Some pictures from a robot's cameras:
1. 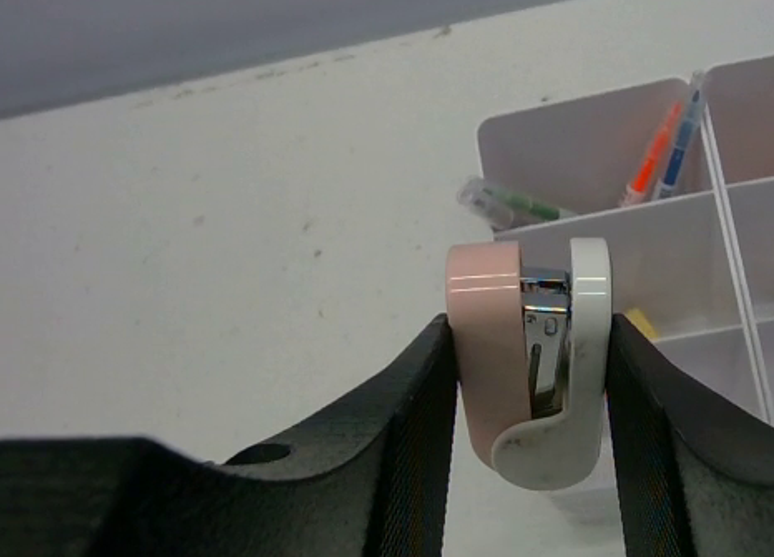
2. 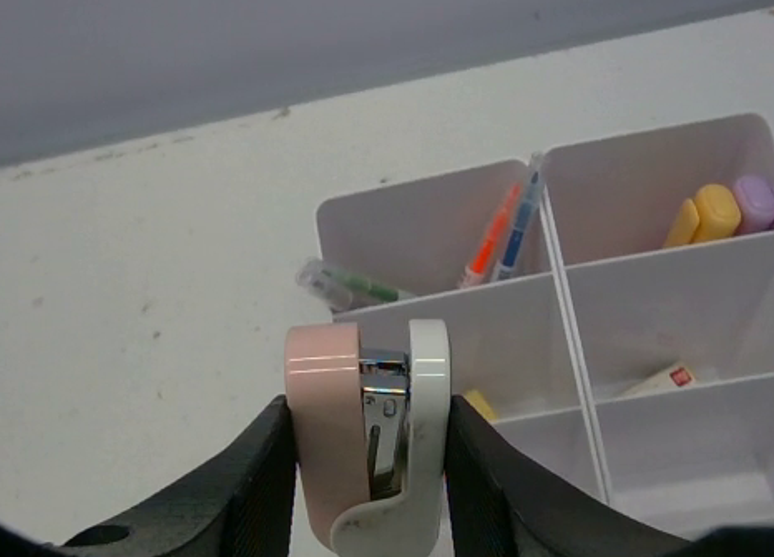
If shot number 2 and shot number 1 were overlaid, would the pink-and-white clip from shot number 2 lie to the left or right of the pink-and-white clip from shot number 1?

left

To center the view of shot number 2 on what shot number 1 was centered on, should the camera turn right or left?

left

